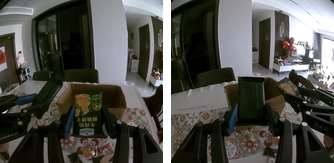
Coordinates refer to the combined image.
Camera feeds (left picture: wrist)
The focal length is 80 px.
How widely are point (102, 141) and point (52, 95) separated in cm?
26.0

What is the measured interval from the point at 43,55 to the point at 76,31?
1013 mm

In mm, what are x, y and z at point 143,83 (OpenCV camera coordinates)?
(2027, 37, 1961)

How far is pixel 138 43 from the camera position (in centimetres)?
239.9

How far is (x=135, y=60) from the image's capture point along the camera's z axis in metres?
2.66

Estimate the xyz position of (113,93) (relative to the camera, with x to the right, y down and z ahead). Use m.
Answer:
(0.147, 0.053, 0.328)

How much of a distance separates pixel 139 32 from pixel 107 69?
280.6 centimetres

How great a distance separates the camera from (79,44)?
4.881ft

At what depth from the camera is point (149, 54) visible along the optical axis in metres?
1.64

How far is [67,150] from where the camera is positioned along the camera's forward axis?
202 millimetres

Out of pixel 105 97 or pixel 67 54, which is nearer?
pixel 105 97

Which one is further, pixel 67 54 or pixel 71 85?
pixel 67 54

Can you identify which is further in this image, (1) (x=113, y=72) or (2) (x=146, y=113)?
(1) (x=113, y=72)

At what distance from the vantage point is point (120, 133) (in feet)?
0.17

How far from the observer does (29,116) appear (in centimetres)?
8.8

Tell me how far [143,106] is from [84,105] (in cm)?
44.3

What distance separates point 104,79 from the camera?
4.772 ft
